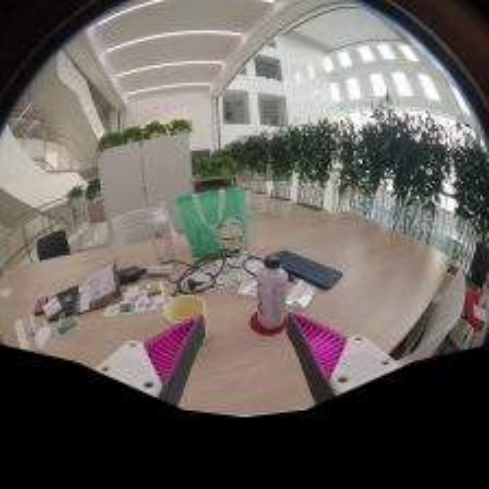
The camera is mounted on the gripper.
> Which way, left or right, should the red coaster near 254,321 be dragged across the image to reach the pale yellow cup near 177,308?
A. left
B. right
A
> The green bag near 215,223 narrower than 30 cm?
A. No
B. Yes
B
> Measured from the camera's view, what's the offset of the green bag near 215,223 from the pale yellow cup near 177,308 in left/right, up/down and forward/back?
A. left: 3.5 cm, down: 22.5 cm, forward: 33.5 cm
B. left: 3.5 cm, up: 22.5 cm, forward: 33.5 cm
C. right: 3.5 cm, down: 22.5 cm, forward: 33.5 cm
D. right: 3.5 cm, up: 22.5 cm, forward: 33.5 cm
D
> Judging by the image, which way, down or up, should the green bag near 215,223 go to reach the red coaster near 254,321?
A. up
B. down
B
